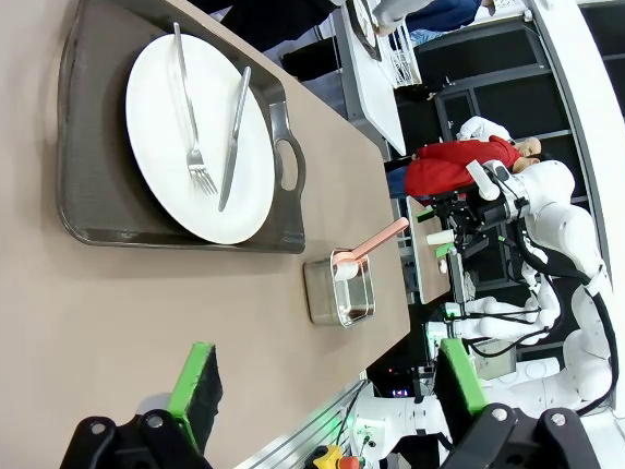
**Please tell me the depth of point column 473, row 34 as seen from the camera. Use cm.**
465.7 cm

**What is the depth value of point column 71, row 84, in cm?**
28.8 cm

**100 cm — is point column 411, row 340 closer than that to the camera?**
No

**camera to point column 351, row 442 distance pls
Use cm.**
97.7 cm

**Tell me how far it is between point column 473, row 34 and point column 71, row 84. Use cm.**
564.3 cm

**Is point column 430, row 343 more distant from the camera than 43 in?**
Yes

